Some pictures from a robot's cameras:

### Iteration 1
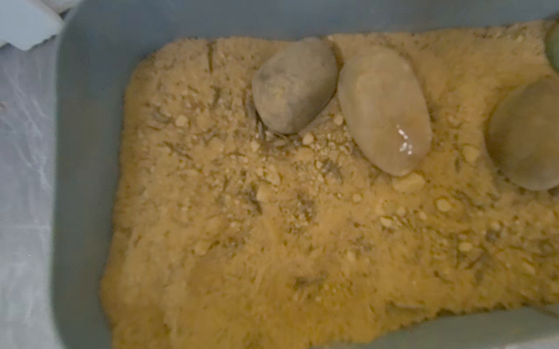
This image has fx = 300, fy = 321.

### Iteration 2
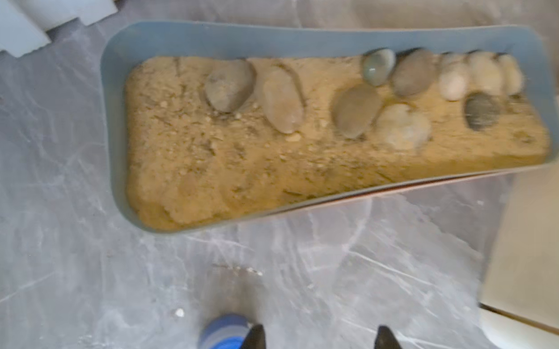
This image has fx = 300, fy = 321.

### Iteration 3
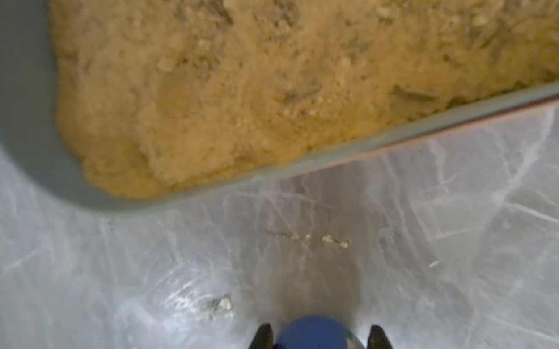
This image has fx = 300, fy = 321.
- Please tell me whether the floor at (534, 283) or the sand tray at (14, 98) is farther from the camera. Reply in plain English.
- The floor sits farther back.
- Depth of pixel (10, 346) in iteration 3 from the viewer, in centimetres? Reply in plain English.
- Somewhere near 11.8 cm.
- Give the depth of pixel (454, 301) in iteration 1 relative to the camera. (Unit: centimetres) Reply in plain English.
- That's 7.1 cm.
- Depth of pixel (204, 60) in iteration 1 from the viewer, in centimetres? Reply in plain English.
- Around 9.2 cm.
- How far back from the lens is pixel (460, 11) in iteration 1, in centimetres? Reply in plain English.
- Roughly 8.2 cm from the viewpoint.
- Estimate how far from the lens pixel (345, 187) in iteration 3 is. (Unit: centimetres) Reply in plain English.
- Roughly 10.1 cm from the viewpoint.
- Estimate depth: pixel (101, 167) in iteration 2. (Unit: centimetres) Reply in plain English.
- That's 17.7 cm.
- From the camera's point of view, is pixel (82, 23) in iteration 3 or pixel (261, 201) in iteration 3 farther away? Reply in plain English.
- Pixel (261, 201) in iteration 3 sits farther back.
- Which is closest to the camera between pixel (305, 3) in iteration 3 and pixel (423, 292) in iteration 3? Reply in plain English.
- It's pixel (305, 3) in iteration 3.
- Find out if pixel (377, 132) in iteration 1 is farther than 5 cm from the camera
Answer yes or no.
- Yes.
